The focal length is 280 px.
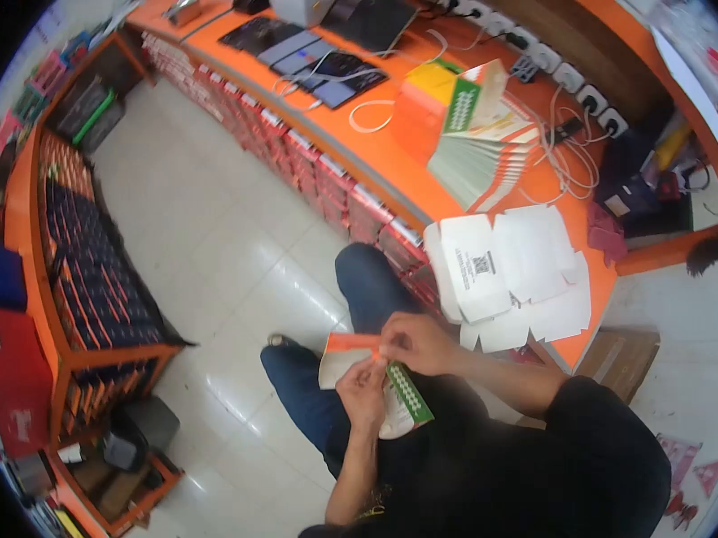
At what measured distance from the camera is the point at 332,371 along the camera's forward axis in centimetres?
45.7

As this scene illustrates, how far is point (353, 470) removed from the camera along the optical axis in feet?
1.125

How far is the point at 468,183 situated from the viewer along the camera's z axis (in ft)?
1.312

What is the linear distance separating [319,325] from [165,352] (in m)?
0.809

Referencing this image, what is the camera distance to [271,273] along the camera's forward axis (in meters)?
1.298

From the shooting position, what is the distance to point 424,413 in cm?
34.0

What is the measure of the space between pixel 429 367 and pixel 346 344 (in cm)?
12.5

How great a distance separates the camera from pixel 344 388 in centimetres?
40.2

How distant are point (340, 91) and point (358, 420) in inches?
24.05

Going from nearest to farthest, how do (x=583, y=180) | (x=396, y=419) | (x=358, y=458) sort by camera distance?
1. (x=358, y=458)
2. (x=396, y=419)
3. (x=583, y=180)

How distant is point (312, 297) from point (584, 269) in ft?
3.518

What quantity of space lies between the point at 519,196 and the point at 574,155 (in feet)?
0.903

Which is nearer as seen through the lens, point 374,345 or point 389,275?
point 374,345

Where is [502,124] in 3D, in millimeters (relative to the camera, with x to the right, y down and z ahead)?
(213, -223, 335)

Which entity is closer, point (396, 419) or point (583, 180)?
point (396, 419)

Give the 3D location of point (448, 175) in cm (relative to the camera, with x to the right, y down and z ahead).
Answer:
(14.9, -15.8, 42.8)

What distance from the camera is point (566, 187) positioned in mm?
474

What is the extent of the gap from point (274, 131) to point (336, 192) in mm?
255

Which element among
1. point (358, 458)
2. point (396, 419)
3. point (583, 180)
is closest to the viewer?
point (358, 458)

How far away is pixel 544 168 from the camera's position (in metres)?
0.476

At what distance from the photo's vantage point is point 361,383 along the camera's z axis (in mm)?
414

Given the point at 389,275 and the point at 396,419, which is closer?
the point at 396,419

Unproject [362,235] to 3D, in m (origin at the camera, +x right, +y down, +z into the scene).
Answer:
(0.010, -0.099, 0.819)
